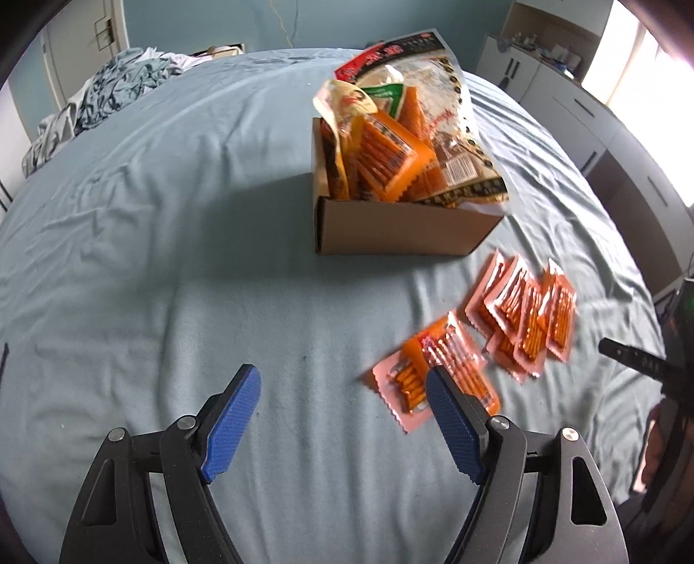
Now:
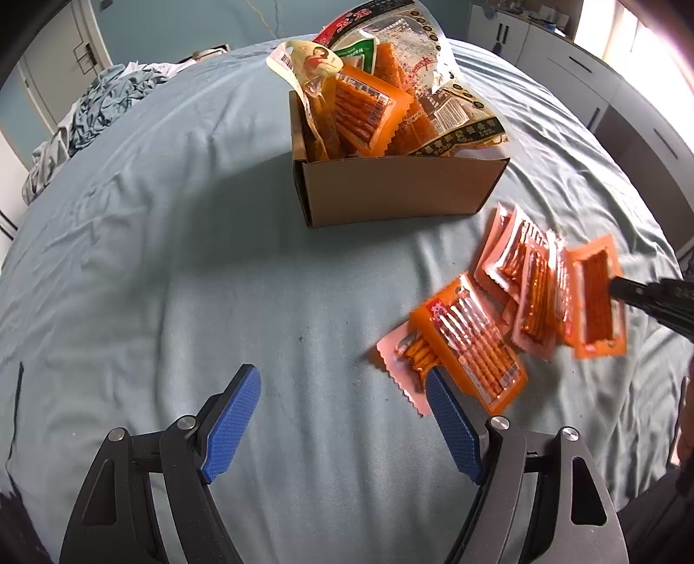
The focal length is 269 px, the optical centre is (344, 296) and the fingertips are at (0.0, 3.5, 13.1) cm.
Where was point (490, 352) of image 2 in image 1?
[469, 382]
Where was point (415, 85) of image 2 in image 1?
[434, 136]
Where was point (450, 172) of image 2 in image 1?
[452, 221]
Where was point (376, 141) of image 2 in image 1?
[393, 186]
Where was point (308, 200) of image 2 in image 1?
[322, 231]
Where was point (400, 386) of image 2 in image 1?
[389, 406]
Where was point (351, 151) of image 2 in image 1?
[365, 188]
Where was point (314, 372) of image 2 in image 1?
[314, 389]
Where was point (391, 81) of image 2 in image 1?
[412, 128]
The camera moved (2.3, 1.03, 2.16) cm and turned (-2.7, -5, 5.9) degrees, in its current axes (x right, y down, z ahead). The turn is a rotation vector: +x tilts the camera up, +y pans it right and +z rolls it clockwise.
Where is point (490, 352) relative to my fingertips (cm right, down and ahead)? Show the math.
Match in image 1: (469, 382)
Lens distortion: large, but it has little effect on this depth
Without the rotation = (469, 382) rotated by (2.7, 5, -5.9) degrees = (505, 357)
Shift in x = 505 - 490 = 15 px
Pixels from centre = 505 - 344 = 161 px
Depth = (focal length × move right - pixels from centre × move ahead) / shift = (269 × 2.3 - 161 × 2.16) / 15 = (618.7 - 347.76) / 15 = 270.94 / 15 = 18.1 cm
Right of the camera ≈ 11.2 cm
Down from the camera ≈ 4.3 cm
Offset = (right, down, depth) - fingertips = (11.2, 4.3, 18.1) - (0.0, 3.5, 13.1) = (11.2, 0.8, 5.0) cm
If I closed now, would that point be between the fingertips? no
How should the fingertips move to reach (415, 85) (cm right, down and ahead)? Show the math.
Match in image 1: (434, 136)
Lens distortion: too large to triangulate
Depth by eye ≈ 16.2 cm
Right of the camera ≈ 5.8 cm
Down from the camera ≈ -17.1 cm
Offset = (right, down, depth) - fingertips = (5.8, -17.1, 16.2) - (0.0, 3.5, 13.1) = (5.8, -20.6, 3.1) cm
If I closed now, would that point be between the fingertips? no
